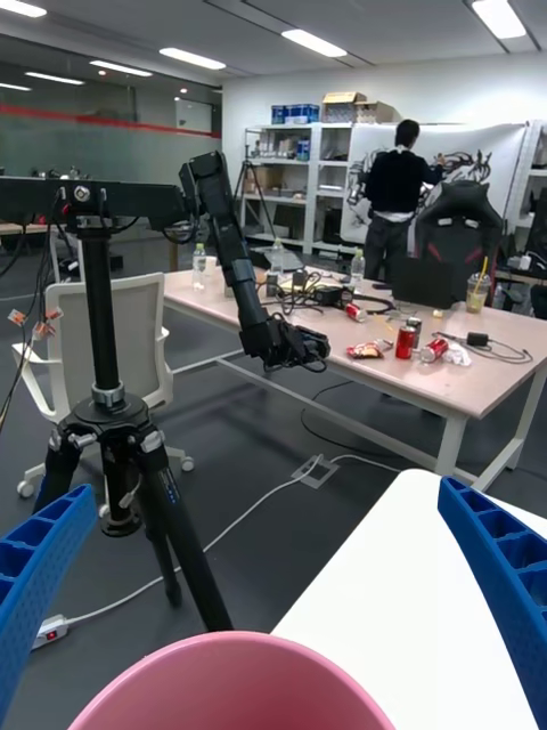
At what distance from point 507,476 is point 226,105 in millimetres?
7777

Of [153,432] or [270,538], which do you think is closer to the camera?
[153,432]

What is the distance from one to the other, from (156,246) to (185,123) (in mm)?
2409

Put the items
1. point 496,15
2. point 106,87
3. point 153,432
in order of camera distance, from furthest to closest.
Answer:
point 106,87 → point 496,15 → point 153,432

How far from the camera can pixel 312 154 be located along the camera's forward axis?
22.087 ft

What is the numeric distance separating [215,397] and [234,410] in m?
0.214

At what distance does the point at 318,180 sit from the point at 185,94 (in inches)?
105.13

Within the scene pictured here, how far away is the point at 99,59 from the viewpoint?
630.1 cm

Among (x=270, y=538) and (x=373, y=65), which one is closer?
(x=270, y=538)

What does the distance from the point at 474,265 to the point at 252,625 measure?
2337mm

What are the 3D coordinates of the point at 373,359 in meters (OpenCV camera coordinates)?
(0.327, -0.024, 1.440)

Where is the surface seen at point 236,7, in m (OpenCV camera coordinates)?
(-0.390, -3.992, 4.904)

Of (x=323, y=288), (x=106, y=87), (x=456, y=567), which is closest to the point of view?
(x=456, y=567)

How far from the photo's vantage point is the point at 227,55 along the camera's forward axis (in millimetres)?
6361

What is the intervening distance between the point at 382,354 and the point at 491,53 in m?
6.088

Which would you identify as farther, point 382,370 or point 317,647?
point 382,370

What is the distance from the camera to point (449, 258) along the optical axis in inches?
107.90

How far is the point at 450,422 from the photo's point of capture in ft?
4.036

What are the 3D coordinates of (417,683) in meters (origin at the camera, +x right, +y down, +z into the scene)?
(0.143, 0.311, 0.434)

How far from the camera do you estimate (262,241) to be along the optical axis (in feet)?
26.256

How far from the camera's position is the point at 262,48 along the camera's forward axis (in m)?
6.035

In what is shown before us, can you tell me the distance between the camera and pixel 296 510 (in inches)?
73.57

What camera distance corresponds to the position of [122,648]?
52.25 inches
